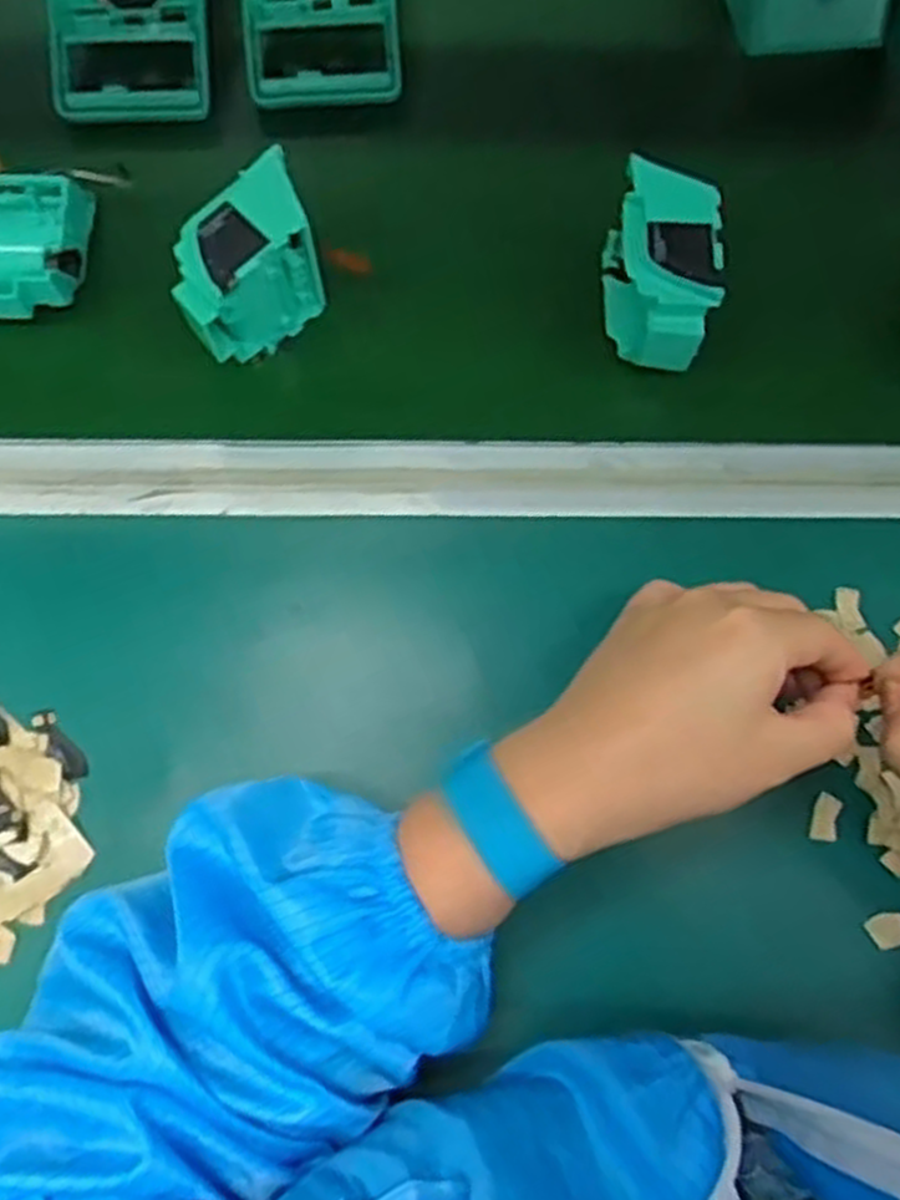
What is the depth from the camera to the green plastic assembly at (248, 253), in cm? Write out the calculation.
Edges: (216, 195), (274, 351)
True size across the line of sight ≈ 7.8 cm
Size in pixels = sqrt((274 - 216)^2 + (351 - 195)^2) = 166 px
Focal length ≈ 1000 px
Distance = focal length * true size / size in pixels = 1000 * 7.8 / 166 = 47.0 cm
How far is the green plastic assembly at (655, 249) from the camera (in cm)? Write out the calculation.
Edges: (689, 174), (636, 366)
True size across the line of sight ≈ 9.3 cm
Size in pixels = sqrt((689 - 636)^2 + (366 - 174)^2) = 199 px
Distance = focal length * true size / size in pixels = 1000 * 9.3 / 199 = 46.7 cm
